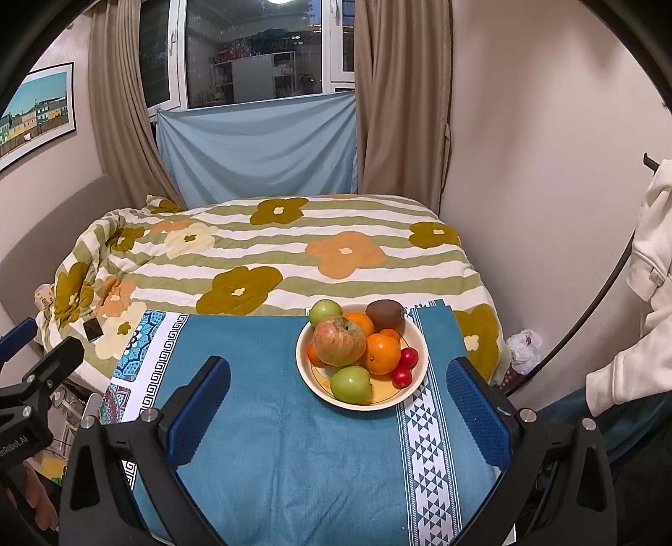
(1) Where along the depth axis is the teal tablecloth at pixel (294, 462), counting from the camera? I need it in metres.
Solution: Maybe 0.278 m.
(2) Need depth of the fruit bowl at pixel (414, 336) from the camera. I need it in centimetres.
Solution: About 40.6 cm from the camera.
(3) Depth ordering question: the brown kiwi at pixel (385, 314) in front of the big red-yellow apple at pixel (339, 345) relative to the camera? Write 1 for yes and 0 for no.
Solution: 0
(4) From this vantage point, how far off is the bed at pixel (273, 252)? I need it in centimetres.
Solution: Maybe 94.8 cm.
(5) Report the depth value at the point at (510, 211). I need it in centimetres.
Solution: About 80.4 cm from the camera.
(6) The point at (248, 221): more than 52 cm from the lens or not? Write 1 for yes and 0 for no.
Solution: 1
